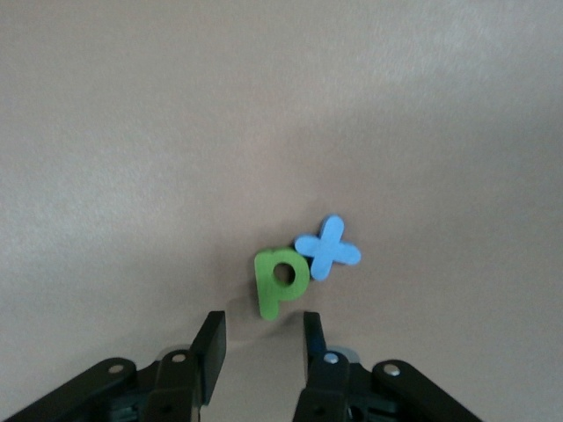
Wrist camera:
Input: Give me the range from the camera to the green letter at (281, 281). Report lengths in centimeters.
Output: 15.9
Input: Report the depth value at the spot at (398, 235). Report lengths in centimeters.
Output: 15.8
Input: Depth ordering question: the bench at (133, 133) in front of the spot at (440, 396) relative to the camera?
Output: no
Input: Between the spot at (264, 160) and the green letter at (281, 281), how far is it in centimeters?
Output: 5.6
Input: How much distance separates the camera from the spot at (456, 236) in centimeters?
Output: 15.8
